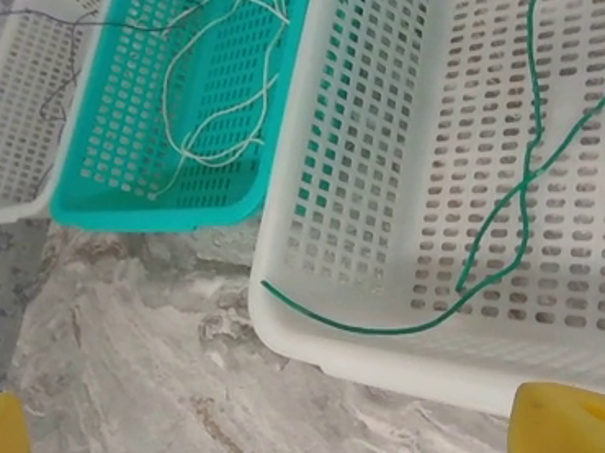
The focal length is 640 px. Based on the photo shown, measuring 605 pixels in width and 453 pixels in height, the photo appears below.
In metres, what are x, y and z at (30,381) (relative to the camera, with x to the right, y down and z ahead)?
(-0.290, 0.165, 0.673)

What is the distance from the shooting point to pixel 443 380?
284 mm

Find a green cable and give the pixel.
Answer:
[542, 136]

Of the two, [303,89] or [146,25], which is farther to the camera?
[146,25]

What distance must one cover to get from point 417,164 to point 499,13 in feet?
0.388

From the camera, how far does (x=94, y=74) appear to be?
1.876 feet

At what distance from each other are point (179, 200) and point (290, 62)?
0.771 feet

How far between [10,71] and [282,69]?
50.8 centimetres

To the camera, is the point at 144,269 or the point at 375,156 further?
the point at 144,269

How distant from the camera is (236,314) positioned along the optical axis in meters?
0.517

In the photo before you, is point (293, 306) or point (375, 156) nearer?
point (293, 306)

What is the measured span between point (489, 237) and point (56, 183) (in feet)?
1.191

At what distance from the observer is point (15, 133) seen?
0.763 metres

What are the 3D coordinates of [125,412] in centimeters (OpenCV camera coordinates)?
(-15.6, 16.3, 56.5)

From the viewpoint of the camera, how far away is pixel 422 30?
0.458 meters

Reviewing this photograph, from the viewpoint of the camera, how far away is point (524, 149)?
1.308 feet

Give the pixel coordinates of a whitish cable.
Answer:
(228,79)

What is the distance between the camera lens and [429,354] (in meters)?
0.311

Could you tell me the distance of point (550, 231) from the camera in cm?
37.7
